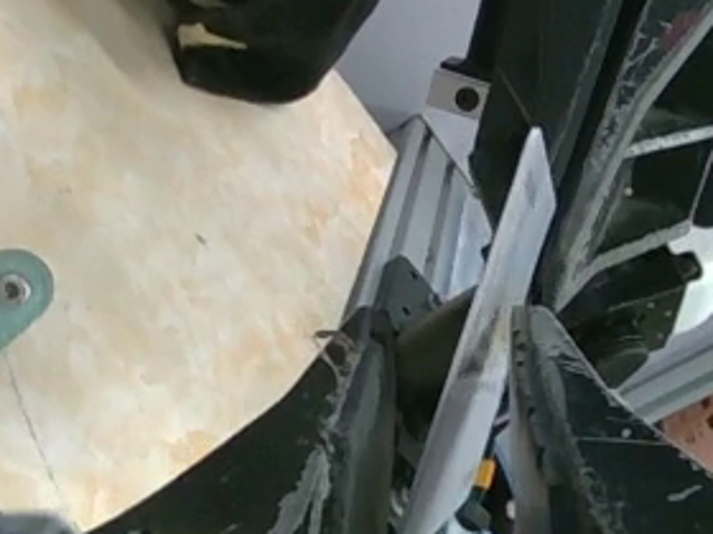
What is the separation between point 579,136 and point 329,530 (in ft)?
0.392

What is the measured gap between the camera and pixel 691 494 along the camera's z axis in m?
0.083

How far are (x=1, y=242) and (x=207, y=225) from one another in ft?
0.428

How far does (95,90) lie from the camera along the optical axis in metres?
0.466

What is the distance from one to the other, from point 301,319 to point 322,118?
0.620 feet

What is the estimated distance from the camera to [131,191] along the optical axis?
45.1 centimetres

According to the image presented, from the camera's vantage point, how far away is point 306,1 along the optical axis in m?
0.509

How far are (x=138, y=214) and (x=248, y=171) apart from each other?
109mm

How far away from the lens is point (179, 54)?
53.9 cm

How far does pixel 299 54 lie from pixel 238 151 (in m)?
0.057

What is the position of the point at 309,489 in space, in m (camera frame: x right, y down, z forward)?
(-0.004, 0.017, 0.089)

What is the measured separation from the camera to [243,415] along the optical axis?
0.441 m

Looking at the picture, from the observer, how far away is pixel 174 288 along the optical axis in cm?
44.4

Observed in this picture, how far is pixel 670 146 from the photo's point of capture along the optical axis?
9.18 inches

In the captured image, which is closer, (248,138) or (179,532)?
(179,532)

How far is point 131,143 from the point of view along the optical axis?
18.43 inches

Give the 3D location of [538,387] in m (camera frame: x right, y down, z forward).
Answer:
(0.020, 0.013, 0.118)

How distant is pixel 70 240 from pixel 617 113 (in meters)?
0.254

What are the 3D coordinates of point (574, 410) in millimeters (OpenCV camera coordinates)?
(21, 14, 104)
